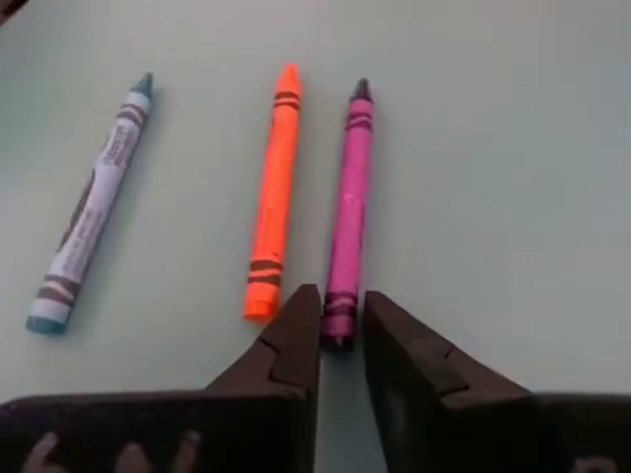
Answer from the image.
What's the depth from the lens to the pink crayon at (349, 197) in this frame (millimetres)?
Somewhere near 112 mm.
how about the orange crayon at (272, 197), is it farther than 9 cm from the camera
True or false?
True
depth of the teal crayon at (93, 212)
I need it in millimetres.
It's 111 mm away.
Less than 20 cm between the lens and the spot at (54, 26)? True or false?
True
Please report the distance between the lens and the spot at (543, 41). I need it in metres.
Around 0.148 m.
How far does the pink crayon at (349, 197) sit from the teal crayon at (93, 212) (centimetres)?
Roughly 6.8 cm.
